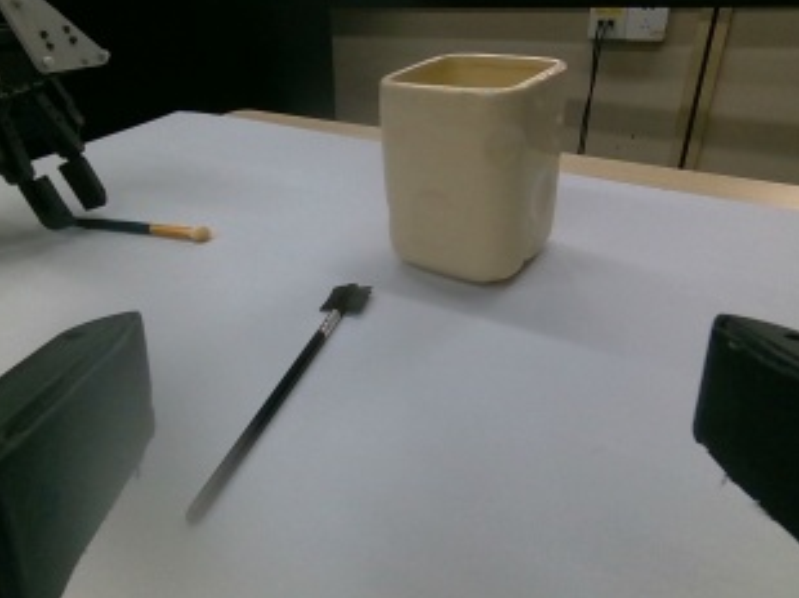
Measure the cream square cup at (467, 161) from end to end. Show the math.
True size ~ 13.4 cm
Opposite edges: (460, 275), (474, 54)
Size in the image = sqrt((474 - 460)**2 + (275 - 54)**2) = 221 px
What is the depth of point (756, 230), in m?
0.35
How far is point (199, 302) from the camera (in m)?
0.33
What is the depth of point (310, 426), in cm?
24.0
